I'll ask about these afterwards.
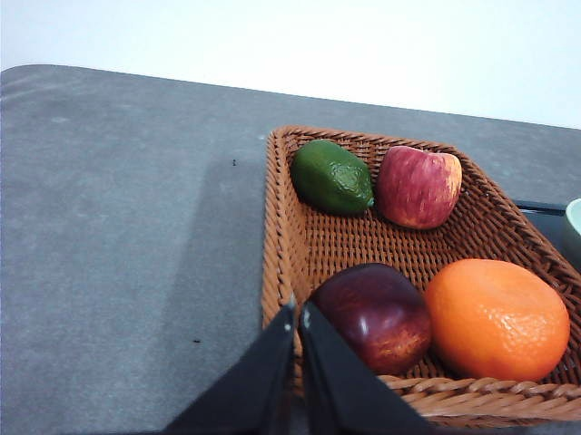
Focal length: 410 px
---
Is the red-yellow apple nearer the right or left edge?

right

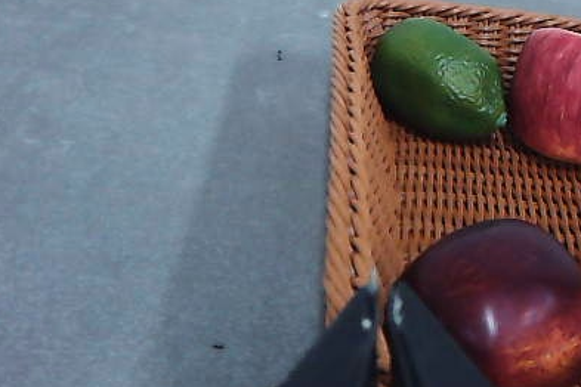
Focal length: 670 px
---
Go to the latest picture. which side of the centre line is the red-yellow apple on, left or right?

right

